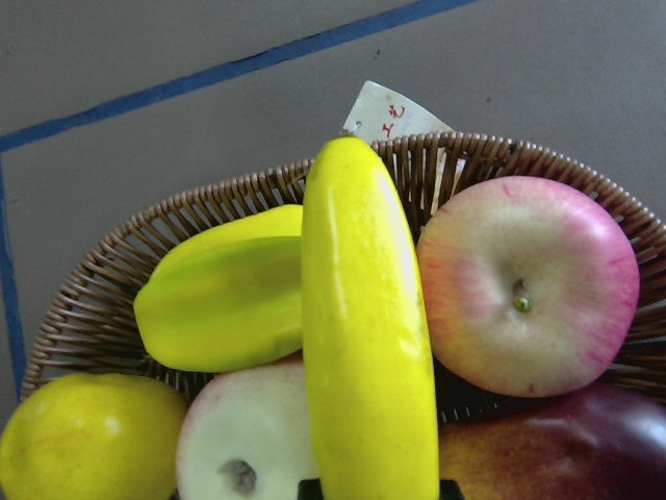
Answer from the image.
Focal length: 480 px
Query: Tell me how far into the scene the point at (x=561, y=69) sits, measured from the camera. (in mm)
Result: 249 millimeters.
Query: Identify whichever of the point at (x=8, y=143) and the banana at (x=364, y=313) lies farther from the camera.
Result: The point at (x=8, y=143).
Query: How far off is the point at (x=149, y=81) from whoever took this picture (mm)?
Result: 286 millimeters.
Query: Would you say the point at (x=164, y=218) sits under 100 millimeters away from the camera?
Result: Nope.
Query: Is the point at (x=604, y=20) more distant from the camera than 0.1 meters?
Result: Yep.
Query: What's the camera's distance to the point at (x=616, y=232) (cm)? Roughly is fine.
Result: 16 centimeters.
